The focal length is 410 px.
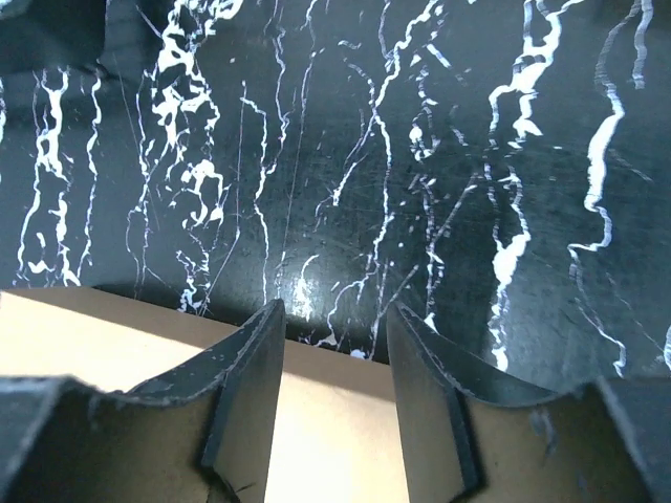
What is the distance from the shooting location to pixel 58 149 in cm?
29.5

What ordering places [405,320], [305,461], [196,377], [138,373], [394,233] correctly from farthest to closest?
[394,233] > [138,373] > [305,461] > [405,320] > [196,377]

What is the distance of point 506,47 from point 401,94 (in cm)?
6.0

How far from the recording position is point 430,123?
0.743 feet

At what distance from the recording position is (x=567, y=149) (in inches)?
8.21

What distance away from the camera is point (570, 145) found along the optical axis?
20.8 cm

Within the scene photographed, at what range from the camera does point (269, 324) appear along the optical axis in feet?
0.385

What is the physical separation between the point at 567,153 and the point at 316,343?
6.71 inches

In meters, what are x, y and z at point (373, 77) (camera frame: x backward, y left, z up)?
(-0.235, -0.020, 0.103)

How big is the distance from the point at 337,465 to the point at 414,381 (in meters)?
0.101

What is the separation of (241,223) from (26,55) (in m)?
0.170

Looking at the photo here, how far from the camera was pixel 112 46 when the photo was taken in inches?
11.16

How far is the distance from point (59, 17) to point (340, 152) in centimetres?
17.7

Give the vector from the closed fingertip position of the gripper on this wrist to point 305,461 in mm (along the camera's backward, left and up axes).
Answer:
(-28, 13, -70)

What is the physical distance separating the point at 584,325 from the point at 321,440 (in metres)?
0.142

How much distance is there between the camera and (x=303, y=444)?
178 millimetres

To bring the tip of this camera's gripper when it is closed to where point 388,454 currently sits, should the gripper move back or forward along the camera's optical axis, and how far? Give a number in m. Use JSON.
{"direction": "forward", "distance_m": 0.020}

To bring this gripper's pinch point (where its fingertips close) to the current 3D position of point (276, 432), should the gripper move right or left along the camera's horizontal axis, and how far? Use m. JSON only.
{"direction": "left", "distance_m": 0.026}

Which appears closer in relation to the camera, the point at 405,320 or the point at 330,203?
the point at 405,320

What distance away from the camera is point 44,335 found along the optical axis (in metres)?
0.215

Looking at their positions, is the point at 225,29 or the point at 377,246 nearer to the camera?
the point at 377,246

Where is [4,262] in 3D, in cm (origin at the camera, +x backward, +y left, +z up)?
(-30.7, 25.4, -0.5)

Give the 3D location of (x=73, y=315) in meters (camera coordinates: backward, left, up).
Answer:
(-0.210, 0.137, -0.031)

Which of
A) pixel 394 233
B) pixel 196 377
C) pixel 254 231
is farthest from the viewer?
pixel 254 231

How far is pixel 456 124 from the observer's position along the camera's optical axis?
8.78 inches

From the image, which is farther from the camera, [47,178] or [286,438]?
[47,178]

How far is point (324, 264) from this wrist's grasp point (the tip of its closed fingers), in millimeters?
94
